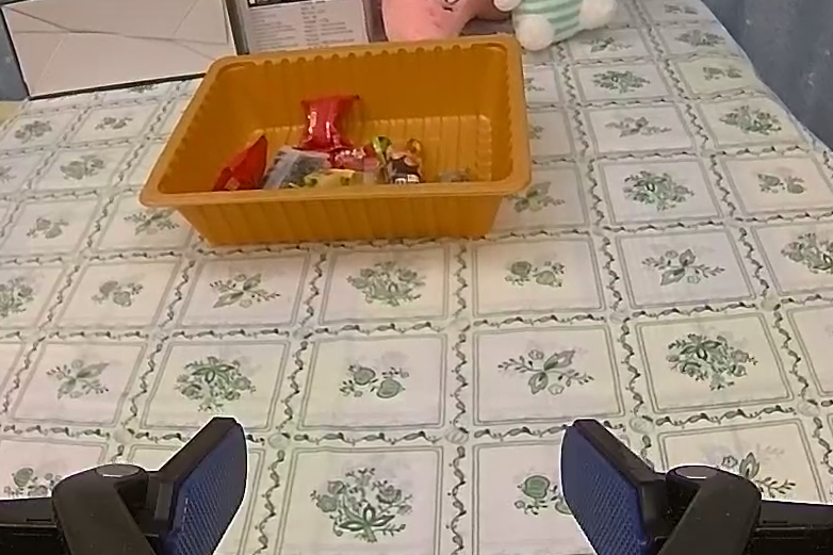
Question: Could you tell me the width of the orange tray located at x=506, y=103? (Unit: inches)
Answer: 10.7in

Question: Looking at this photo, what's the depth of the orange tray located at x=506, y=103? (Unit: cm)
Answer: 59.6cm

